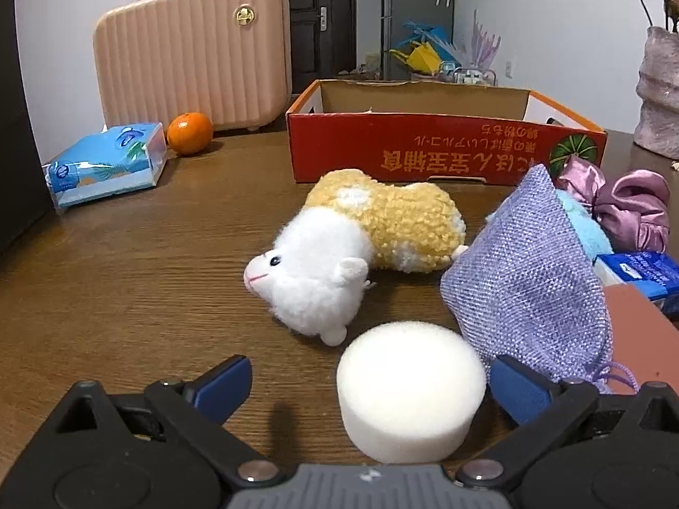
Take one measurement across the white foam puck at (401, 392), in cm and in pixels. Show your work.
Real size ≈ 5.8 cm
Endpoints: (337, 393), (485, 391)
Size in pixels = √((485 − 337)² + (393 − 391)²) = 148 px
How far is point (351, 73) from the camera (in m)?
4.148
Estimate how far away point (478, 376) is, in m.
0.145
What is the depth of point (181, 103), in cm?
48.3
